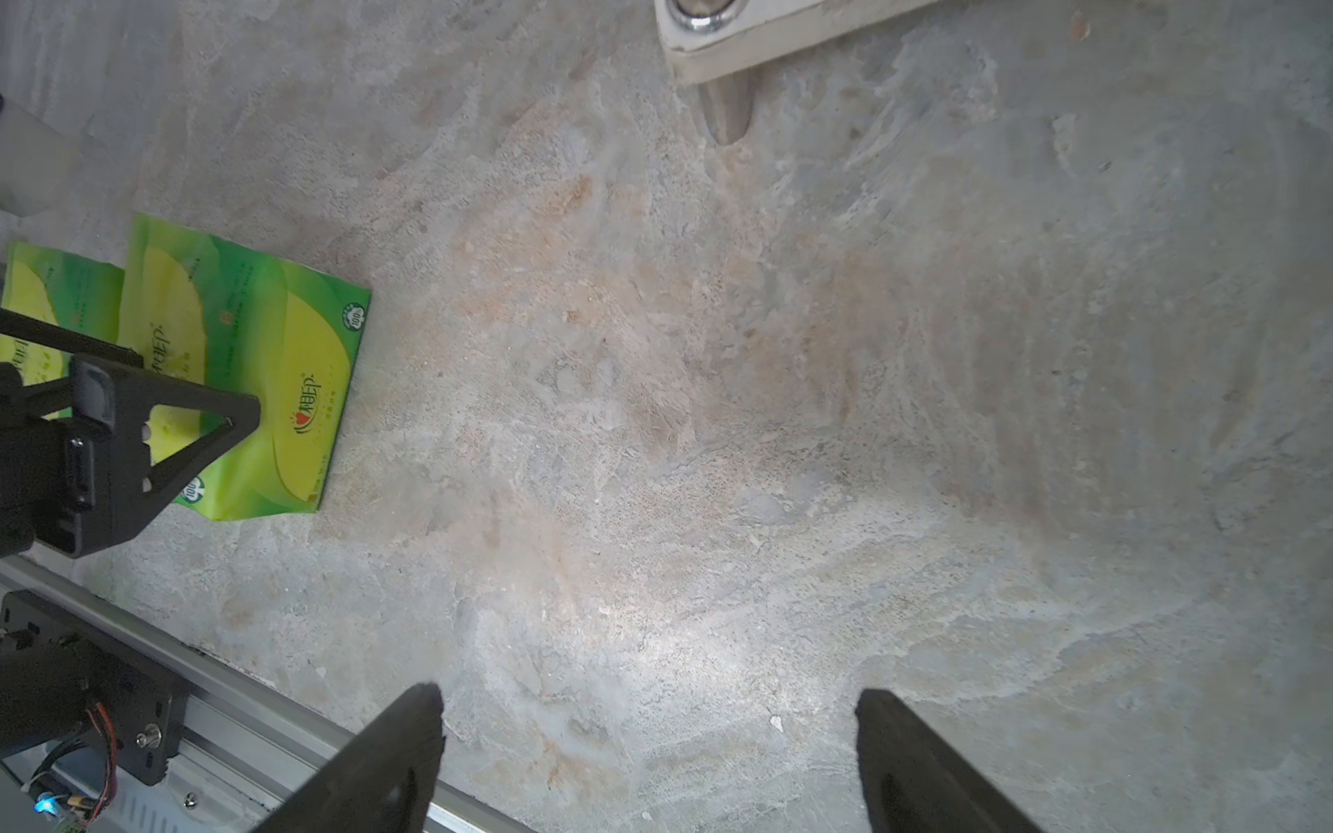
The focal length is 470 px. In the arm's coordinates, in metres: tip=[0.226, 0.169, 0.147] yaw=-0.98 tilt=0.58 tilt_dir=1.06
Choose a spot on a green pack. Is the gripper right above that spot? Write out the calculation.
Green pack: at (233, 319)
Spot straight below the gripper: (729, 567)
Error right in the picture ~ -0.249 m
Error up in the picture ~ 0.115 m
Picture right, in the arm's axes = (cos(yaw), sin(yaw)) = (cos(-0.98), sin(-0.98)) = (0.557, -0.830)
Picture up, in the arm's axes = (-sin(yaw), cos(yaw)) = (0.830, 0.557)
Move = error right * picture right + error up * picture up = -0.249 * (0.557, -0.830) + 0.115 * (0.830, 0.557) = (-0.043, 0.271) m
New position = tip + move = (0.226, 0.169) + (-0.043, 0.271) = (0.183, 0.440) m
Length of the move = sqrt((-0.043)**2 + 0.271**2) = 0.274 m
Lined up (within 0.02 m)? 0.274 >= 0.02, so no
